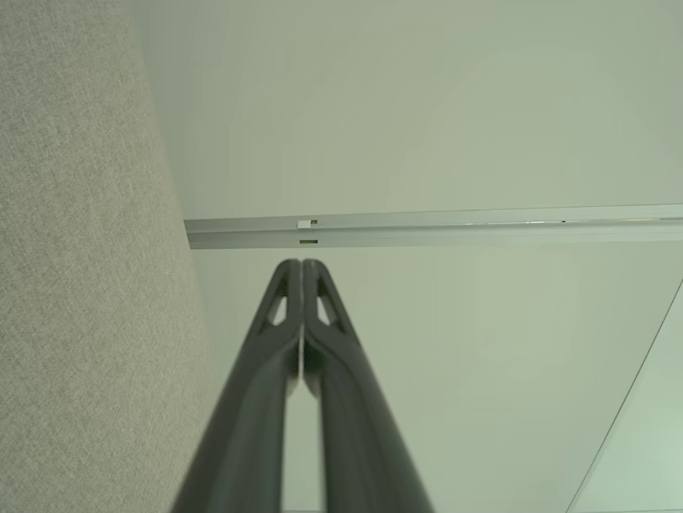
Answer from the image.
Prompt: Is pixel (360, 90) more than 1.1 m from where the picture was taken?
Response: No

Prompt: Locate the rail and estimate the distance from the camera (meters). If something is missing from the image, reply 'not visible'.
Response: (501, 227), 0.771 m

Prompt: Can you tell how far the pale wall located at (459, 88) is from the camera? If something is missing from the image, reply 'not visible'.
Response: Approximately 0.647 m

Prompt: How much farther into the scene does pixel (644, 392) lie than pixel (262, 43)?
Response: Approximately 0.381 m

